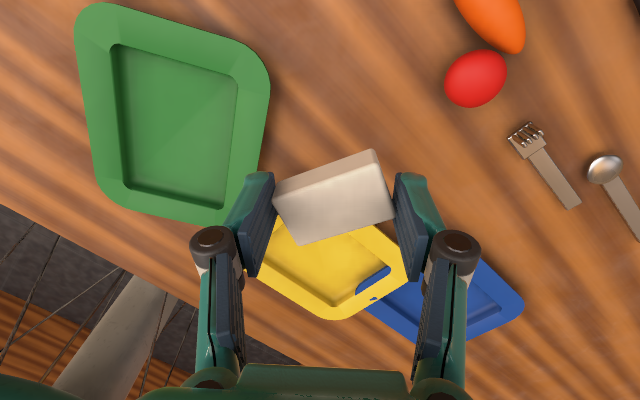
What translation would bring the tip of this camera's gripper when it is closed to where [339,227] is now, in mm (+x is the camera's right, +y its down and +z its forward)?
(3, 9, 3)

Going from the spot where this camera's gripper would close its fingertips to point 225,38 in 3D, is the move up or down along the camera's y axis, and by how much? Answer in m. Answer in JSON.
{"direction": "up", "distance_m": 0.139}

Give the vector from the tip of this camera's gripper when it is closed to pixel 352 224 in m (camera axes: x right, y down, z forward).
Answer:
(0.009, 0.008, 0.001)

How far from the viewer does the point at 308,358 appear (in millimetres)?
545

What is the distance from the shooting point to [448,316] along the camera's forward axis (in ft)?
0.252

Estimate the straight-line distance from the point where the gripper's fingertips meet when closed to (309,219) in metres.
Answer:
0.012

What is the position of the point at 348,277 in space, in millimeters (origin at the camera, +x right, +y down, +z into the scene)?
(40, 109, 421)

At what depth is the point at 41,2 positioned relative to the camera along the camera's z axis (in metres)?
0.258

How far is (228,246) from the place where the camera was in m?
0.101

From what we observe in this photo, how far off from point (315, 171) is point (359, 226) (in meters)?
0.032

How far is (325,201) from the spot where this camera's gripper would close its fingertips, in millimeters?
7

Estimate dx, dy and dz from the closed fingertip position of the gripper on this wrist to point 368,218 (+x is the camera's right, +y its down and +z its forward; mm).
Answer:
(16, 5, -1)

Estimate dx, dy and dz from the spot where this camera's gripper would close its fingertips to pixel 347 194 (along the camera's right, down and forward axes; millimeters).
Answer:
(6, -6, -7)

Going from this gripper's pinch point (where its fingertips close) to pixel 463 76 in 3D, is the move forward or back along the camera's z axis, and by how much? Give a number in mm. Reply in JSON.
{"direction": "forward", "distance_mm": 113}

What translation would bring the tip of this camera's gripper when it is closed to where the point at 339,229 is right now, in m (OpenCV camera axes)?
(0.003, 0.010, 0.003)

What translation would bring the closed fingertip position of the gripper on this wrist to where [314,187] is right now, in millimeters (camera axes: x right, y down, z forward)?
(-8, -9, -8)

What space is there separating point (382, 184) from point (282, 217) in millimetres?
47

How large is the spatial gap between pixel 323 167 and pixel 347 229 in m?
0.031

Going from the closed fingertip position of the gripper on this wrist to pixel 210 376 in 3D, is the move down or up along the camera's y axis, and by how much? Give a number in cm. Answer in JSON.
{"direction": "down", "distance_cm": 3.5}

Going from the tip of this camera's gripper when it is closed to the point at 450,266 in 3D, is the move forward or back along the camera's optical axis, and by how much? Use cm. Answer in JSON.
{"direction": "back", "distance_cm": 4.2}
